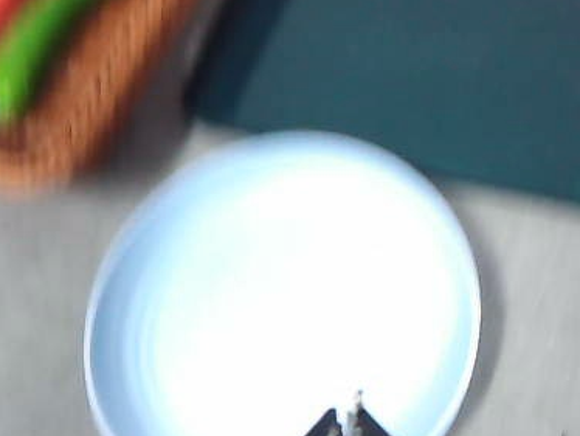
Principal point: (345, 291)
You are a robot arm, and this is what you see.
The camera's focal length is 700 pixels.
Give the pepper's coordinates in the camera frame, in meters, with axes x right, y down, z forward.
(-0.175, -0.153, 0.413)

